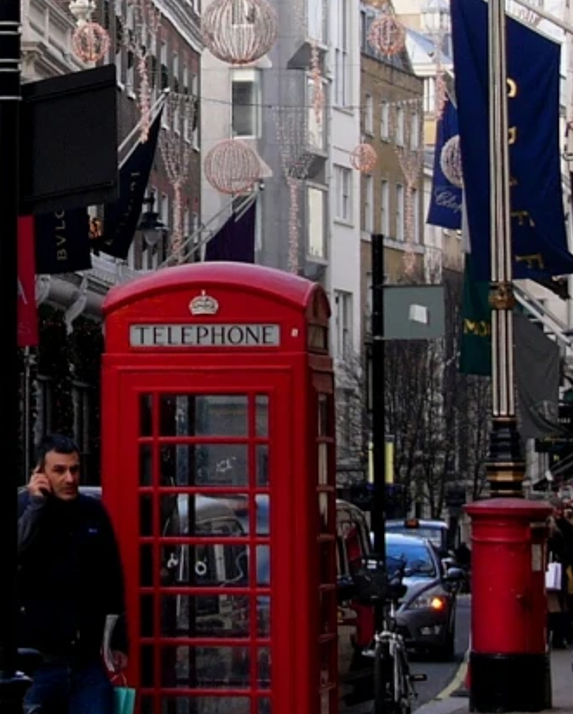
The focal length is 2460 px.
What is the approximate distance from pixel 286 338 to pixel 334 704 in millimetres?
1733

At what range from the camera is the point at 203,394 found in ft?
35.3

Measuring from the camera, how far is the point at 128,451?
10716mm

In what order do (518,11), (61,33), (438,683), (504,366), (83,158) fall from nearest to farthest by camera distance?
(83,158) → (504,366) → (438,683) → (518,11) → (61,33)

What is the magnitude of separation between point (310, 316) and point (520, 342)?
50.2 feet

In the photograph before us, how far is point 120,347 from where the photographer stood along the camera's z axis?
10882mm

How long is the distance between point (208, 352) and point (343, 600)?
7133mm

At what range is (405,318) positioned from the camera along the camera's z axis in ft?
80.5

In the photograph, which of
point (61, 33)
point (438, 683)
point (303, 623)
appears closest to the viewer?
point (303, 623)

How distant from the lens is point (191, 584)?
10691 millimetres

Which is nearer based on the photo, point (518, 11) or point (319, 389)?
point (319, 389)

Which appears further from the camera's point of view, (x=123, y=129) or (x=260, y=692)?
(x=123, y=129)

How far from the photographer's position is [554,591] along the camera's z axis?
100 ft

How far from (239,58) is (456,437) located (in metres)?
47.2

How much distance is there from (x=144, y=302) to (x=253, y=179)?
104 ft

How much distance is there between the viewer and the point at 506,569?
818 inches

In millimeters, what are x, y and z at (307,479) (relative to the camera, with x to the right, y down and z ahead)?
(90, 526, 10608)

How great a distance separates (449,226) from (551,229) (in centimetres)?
431

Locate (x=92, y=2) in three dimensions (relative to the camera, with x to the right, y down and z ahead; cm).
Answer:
(-436, -796, 5519)

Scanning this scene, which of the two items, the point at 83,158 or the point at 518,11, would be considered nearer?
the point at 83,158

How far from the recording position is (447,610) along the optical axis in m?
31.3

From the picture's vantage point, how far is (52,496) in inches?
407

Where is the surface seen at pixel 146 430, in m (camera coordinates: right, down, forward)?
(-0.61, 0.32, 10.76)
